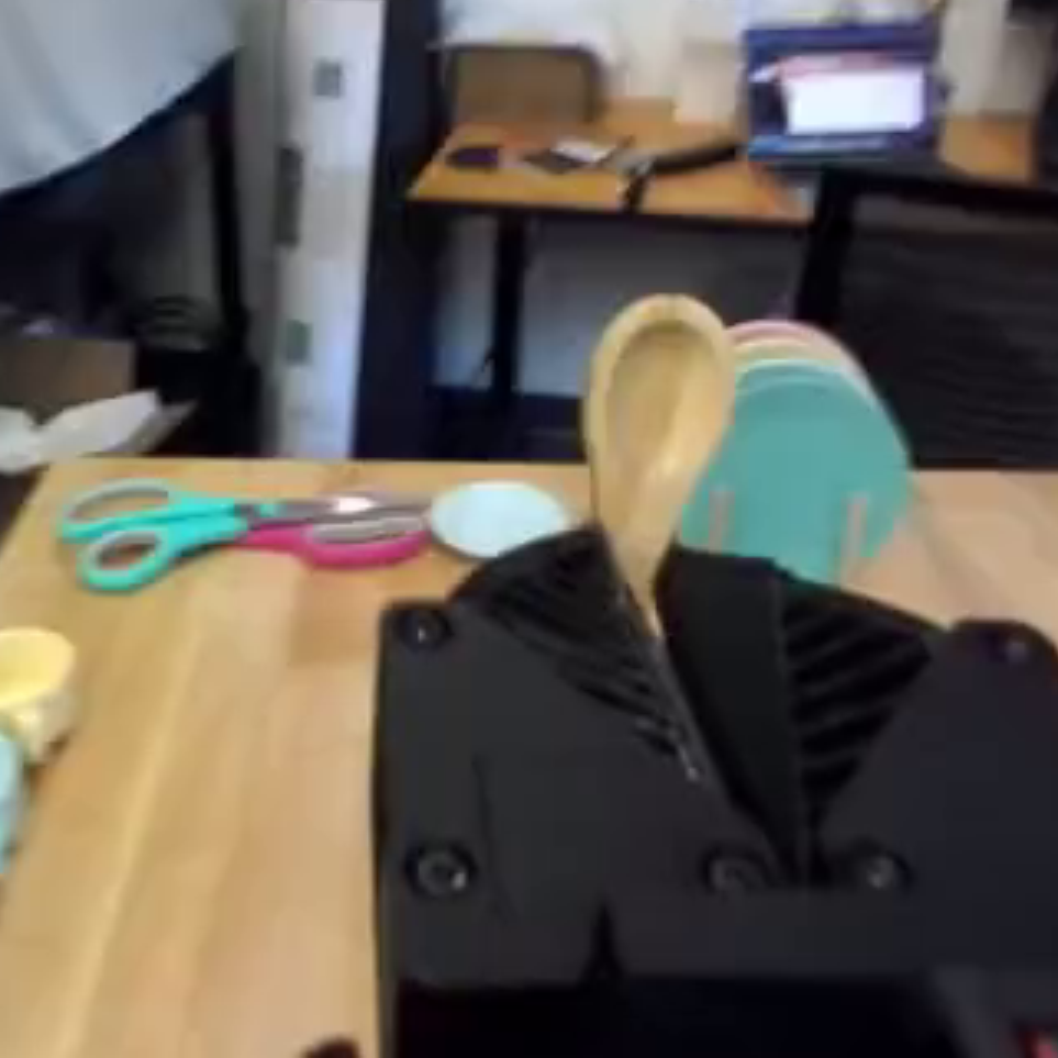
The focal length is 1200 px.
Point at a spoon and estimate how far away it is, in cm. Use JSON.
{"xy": [660, 443], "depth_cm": 19.5}
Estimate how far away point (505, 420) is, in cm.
241.2
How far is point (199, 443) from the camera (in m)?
2.215
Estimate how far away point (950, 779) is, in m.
0.143
